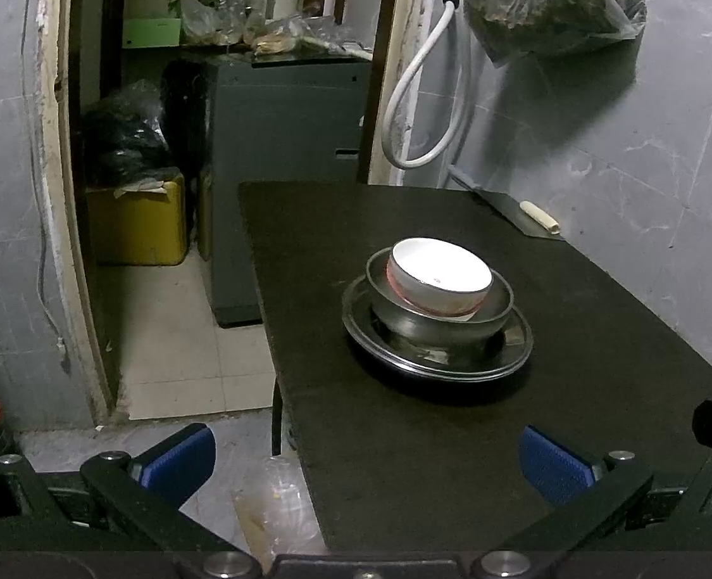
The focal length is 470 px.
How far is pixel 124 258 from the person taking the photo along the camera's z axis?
1776 millimetres

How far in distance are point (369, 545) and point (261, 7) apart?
7.069ft

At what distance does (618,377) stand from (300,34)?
1371mm

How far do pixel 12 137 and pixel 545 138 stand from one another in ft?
3.241

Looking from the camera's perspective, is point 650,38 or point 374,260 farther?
point 650,38

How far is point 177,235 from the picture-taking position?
1788 millimetres

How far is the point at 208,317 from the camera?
5.328 ft

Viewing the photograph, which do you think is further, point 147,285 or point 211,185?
point 147,285

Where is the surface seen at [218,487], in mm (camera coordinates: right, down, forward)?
(-340, 480, 1054)

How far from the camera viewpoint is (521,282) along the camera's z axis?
0.543m

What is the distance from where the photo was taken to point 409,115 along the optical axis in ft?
3.216

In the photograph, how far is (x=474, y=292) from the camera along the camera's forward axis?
0.360m

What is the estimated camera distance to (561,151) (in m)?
0.689

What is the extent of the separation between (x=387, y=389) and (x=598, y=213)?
47.0 cm

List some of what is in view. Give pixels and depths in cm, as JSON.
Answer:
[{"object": "cleaver", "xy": [521, 210], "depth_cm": 76.5}, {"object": "steel bowl", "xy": [495, 311], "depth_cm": 37.4}, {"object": "white ceramic bowl", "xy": [440, 278], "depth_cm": 36.5}, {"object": "black worktop", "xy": [426, 448], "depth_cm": 30.8}, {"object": "shallow steel plate", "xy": [514, 349], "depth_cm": 37.8}, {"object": "looped white hose", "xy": [426, 87], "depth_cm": 94.7}]

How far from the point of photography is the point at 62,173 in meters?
0.810

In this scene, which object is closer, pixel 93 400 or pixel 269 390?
pixel 93 400

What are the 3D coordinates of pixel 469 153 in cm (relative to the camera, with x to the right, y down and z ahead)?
(23.5, -28.5, 94.4)
